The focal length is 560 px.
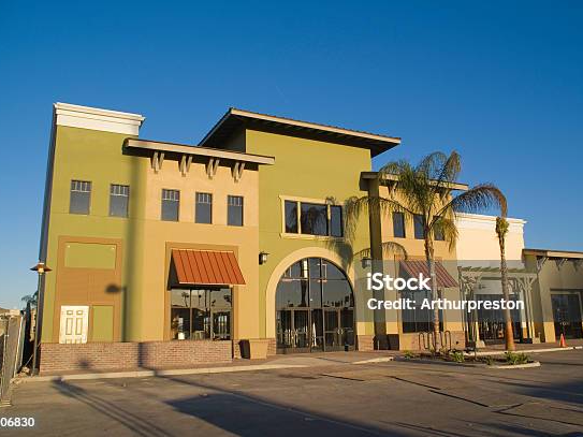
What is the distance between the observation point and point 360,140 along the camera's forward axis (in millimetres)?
32723

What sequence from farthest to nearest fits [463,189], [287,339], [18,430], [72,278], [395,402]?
[463,189], [287,339], [72,278], [395,402], [18,430]

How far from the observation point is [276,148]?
30.4 metres

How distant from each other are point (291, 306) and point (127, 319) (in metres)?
8.67

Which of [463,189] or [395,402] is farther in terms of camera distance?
[463,189]

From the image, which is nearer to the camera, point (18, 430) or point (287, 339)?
point (18, 430)

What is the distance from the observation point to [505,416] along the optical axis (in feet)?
37.2

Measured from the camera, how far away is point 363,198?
30.5 metres

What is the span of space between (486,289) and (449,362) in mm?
17621

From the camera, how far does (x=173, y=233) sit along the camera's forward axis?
26.3 m

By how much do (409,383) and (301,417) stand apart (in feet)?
20.7

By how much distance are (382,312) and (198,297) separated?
1073 centimetres

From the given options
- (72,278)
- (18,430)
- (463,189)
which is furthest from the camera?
(463,189)

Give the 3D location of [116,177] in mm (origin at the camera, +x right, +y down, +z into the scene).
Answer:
(-8109, -1892, 25837)

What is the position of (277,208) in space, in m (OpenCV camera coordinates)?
(-0.75, -0.52, 29.77)

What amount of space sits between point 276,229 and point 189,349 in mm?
8905

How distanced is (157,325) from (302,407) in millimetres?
13876

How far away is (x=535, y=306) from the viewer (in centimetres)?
3951

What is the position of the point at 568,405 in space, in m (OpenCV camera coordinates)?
(6.31, 4.25, 12.63)

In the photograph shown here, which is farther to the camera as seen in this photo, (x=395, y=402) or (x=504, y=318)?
(x=504, y=318)

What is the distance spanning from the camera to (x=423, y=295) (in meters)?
32.7

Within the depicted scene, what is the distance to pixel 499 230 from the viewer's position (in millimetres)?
28179

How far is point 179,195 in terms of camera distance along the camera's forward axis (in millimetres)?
27037
